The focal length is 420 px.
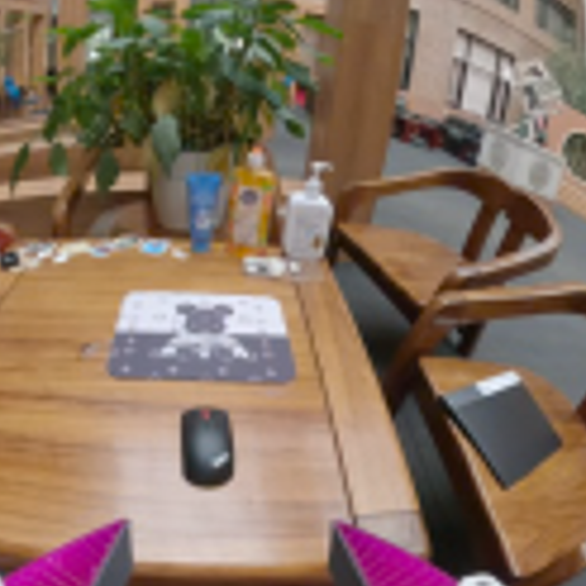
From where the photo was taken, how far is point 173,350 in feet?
1.838

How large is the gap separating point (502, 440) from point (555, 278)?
8.703 ft

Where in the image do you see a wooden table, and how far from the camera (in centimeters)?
[30, 416], 41.2 centimeters

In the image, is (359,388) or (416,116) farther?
(416,116)

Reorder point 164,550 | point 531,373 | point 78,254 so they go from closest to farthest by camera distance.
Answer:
point 164,550
point 78,254
point 531,373

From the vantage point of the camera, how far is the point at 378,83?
1668mm

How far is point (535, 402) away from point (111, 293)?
96.8cm

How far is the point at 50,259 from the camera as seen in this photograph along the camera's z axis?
72.8 cm

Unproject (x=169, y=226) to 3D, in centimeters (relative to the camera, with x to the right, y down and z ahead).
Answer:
(-37.1, -21.6, 123.9)

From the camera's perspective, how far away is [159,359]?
1.763 feet

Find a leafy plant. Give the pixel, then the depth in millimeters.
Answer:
(173, 59), 978 millimeters

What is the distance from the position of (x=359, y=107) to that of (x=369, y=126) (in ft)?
0.332

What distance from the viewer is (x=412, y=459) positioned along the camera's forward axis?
1.199 metres

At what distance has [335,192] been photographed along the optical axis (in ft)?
6.366

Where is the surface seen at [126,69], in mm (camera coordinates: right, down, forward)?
(-409, -633, 943)

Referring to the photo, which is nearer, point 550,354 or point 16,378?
point 16,378

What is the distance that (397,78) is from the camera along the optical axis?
5.458ft

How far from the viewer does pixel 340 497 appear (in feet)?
1.333

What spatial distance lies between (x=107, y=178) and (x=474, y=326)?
143.7cm
